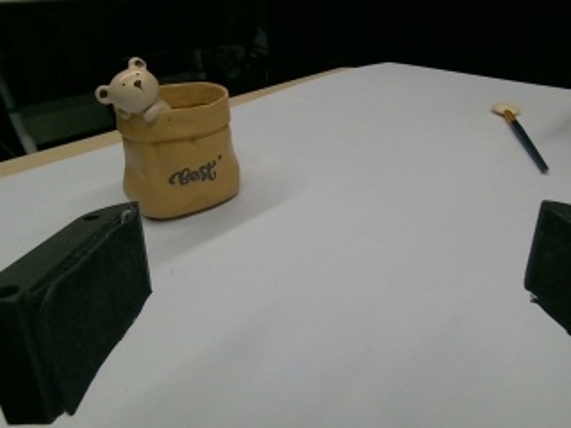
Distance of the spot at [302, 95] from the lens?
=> Its depth is about 20.6 in.
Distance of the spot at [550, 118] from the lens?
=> Its depth is about 16.2 in.
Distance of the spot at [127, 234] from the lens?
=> Its depth is about 3.5 in.
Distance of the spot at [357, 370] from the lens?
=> Its depth is about 6.6 in.
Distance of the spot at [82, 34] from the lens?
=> Its depth is about 62.6 in.
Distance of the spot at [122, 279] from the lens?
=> Its depth is about 3.4 in.
